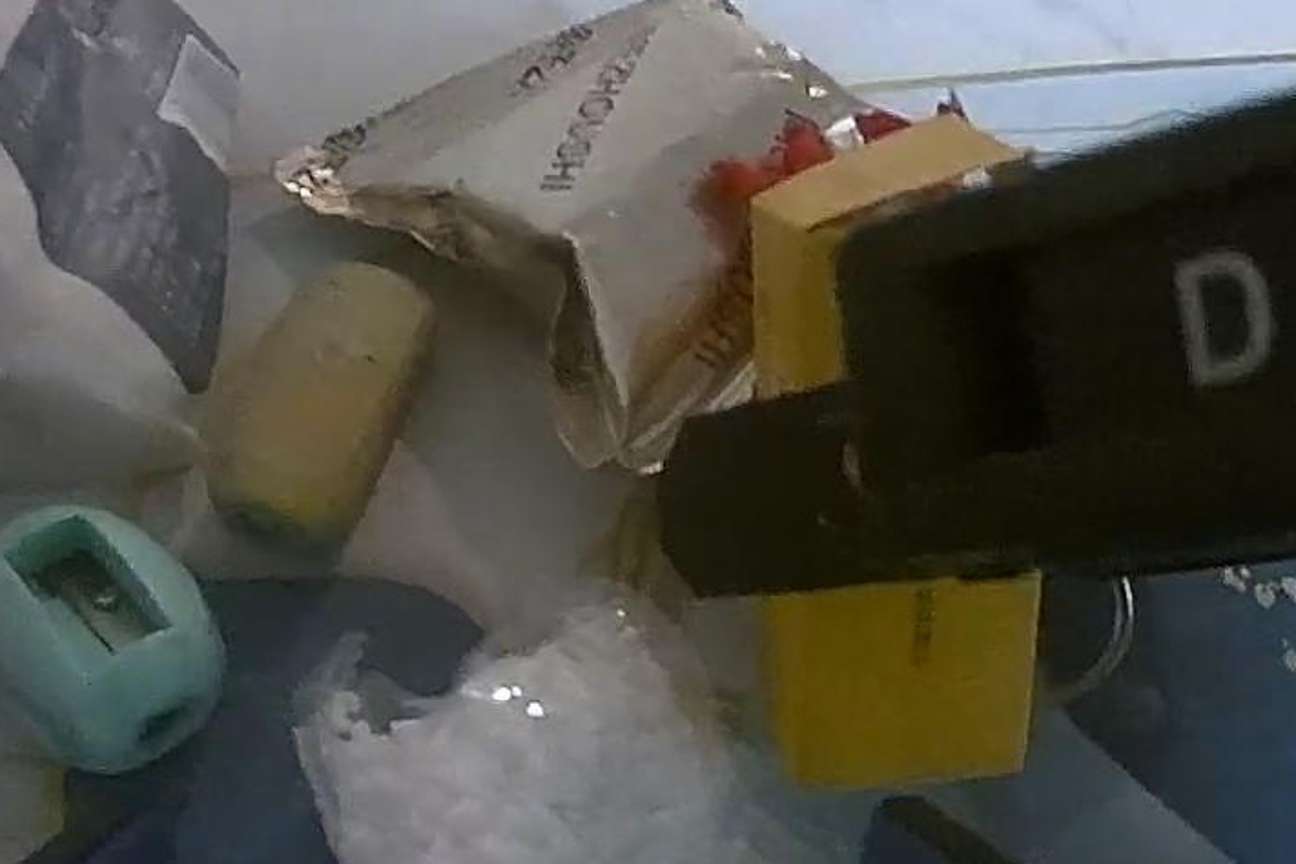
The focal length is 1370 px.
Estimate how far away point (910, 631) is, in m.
0.155
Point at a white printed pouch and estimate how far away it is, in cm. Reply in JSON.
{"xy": [31, 225], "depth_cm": 16.4}
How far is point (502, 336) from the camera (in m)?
0.219
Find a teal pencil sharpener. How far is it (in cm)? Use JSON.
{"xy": [95, 644], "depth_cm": 15.8}
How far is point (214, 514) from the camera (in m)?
0.188
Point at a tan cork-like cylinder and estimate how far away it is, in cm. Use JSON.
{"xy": [323, 398], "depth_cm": 18.9}
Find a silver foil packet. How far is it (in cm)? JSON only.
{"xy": [615, 188], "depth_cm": 20.2}
